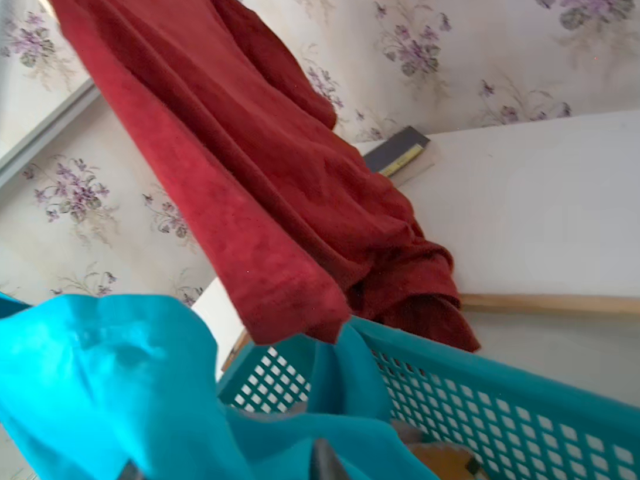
Operator: Please compare the point at (613, 310) and the point at (535, 174) and say which is nearer to the camera.
[1] the point at (535, 174) [2] the point at (613, 310)
Robot: [2]
Operator: What's nearer the camera in this picture, the point at (21, 146) or the point at (323, 210)?
[1] the point at (323, 210) [2] the point at (21, 146)
Robot: [1]
Operator: Can you tell how far the point at (502, 470) is from the camera?
[1] 29.9 cm [2] 8.2 cm [3] 15.7 cm
Robot: [1]
Operator: how far away is the point at (375, 176) from the camera in this shot
[1] 45.2 cm [2] 25.5 cm
Robot: [1]
Operator: Depth to the point at (579, 476), please.
[1] 15.3 cm [2] 25.6 cm [3] 42.8 cm [4] 71.6 cm
Robot: [2]
Operator: distance the point at (613, 310) and the point at (21, 146)
[1] 74.0 cm [2] 35.3 cm [3] 16.8 cm [4] 8.0 cm
Robot: [1]
